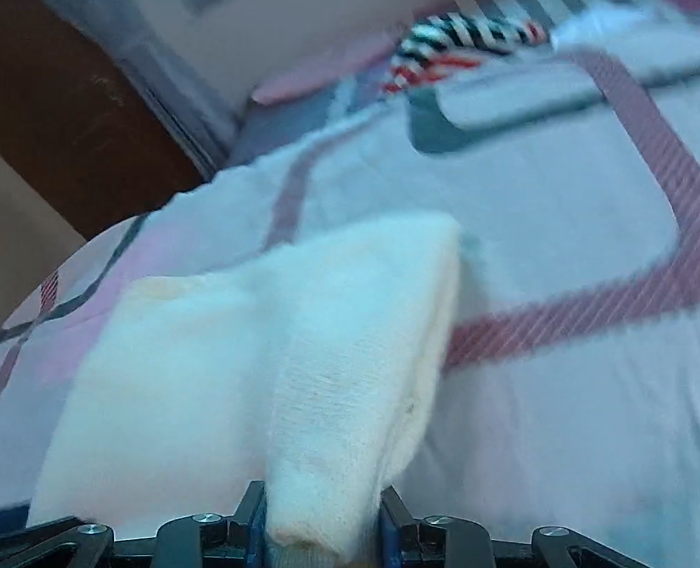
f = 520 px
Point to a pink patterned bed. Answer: (x=638, y=278)
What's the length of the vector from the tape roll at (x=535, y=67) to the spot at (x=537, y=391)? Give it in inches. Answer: tape roll not found
